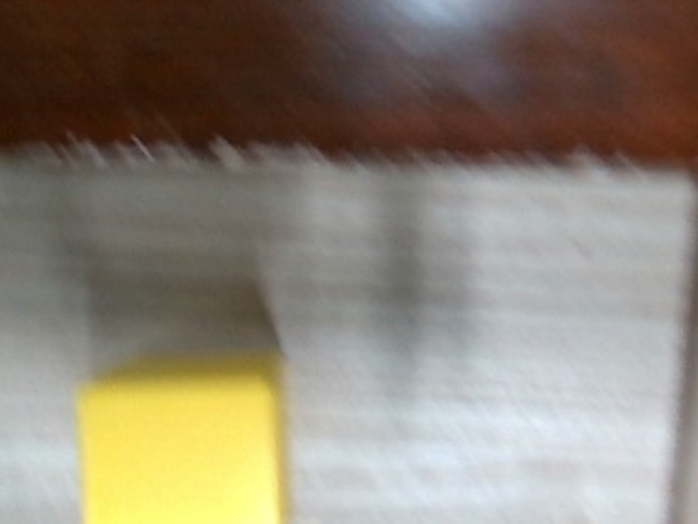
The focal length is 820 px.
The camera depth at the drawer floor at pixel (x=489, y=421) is 24.7 cm.
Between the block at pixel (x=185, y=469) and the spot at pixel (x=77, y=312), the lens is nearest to the block at pixel (x=185, y=469).
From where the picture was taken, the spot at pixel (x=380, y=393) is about 24.6 cm away.
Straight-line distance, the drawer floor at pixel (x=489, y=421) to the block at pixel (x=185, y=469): 10.1 cm.
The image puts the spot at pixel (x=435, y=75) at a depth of 15.8 cm.
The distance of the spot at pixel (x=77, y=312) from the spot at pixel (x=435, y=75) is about 13.8 cm.
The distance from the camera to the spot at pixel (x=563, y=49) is 15.9 cm.
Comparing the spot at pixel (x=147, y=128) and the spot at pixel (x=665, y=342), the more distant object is the spot at pixel (x=665, y=342).
